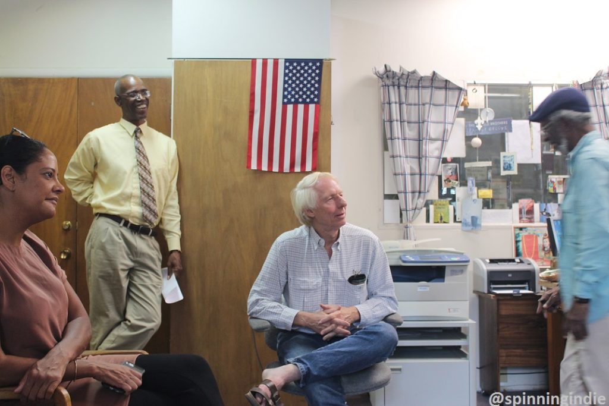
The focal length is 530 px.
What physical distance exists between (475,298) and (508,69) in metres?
1.76

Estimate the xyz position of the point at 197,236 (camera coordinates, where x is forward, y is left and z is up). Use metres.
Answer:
(3.31, 0.67, -0.21)

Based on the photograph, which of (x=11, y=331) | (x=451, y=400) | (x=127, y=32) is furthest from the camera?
(x=127, y=32)

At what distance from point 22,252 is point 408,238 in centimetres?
272

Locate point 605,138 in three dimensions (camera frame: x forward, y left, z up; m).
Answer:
(3.98, -2.25, 0.48)

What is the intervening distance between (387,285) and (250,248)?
44.0 inches

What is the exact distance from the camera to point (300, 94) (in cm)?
334

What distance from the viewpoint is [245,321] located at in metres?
3.30

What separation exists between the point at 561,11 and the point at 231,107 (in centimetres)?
270

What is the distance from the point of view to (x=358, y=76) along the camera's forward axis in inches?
158

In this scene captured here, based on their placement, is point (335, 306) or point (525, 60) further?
point (525, 60)

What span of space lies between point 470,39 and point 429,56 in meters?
0.34

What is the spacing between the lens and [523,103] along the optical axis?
13.3 feet

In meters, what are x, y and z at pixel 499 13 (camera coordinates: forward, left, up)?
(4.09, -1.49, 1.45)

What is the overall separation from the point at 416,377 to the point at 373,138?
5.70ft

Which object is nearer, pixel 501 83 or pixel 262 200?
pixel 262 200

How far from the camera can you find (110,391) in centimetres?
170

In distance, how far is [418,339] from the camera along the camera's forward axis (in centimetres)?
325

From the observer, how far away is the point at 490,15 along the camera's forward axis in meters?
4.08

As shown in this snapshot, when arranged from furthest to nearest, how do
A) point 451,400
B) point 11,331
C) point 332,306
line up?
point 451,400 > point 332,306 > point 11,331

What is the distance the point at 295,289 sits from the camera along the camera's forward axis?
246 centimetres

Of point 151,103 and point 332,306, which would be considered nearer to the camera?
point 332,306

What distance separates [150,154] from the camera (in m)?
3.16
